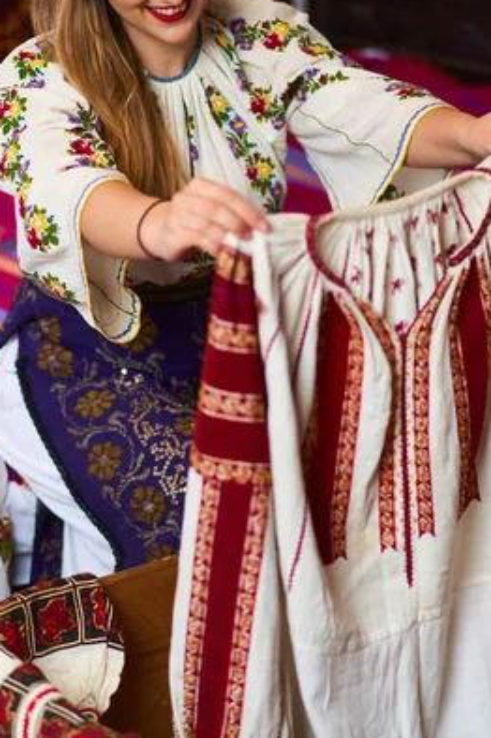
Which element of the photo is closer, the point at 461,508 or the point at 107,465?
the point at 461,508

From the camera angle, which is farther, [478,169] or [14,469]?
[14,469]

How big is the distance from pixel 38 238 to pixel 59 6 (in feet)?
1.10

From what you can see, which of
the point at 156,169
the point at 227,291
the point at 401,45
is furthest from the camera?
the point at 401,45

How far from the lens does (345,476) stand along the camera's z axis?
1.38 m

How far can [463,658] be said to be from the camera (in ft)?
4.98

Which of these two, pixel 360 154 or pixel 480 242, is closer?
pixel 480 242

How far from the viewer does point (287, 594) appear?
1.35 metres

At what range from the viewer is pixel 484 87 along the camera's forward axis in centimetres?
351

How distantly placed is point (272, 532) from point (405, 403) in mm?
168

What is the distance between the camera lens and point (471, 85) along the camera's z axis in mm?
3631

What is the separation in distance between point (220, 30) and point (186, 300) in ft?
1.12

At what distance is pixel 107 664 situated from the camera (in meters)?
1.55

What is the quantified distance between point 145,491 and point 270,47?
1.88 feet

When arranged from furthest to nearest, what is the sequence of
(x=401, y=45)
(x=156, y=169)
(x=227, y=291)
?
1. (x=401, y=45)
2. (x=156, y=169)
3. (x=227, y=291)

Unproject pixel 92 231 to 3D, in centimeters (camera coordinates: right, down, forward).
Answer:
(-15, -13, 151)

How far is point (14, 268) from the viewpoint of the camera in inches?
110

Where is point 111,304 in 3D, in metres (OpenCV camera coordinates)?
(-0.15, -0.07, 1.73)

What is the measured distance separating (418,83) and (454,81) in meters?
0.12

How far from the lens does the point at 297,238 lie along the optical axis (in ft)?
4.21

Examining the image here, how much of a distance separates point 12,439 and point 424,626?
74 centimetres

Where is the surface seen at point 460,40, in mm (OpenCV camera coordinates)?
(504, -773, 3650)

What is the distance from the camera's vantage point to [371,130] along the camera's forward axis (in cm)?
181
